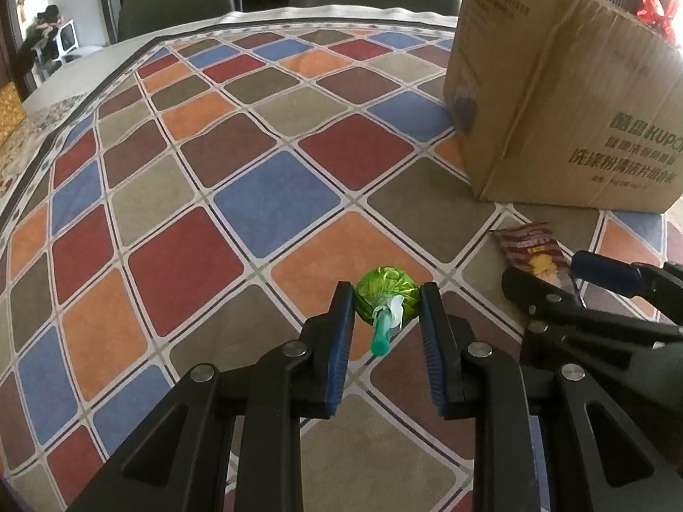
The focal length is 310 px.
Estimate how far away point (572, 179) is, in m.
0.185
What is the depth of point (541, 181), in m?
0.187
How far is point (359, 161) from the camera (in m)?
0.221
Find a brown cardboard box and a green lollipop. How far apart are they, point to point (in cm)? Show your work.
Brown cardboard box: at (568, 100), depth: about 13.6 cm
Green lollipop: at (388, 296), depth: about 10.4 cm
Difference across the image: about 12.9 cm
Depth difference = 13.6 - 10.4 = 3.2 cm
Straight-line distance = sqrt(difference across the image^2 + depth difference^2) = sqrt(12.9^2 + 3.2^2) = 13.3 cm
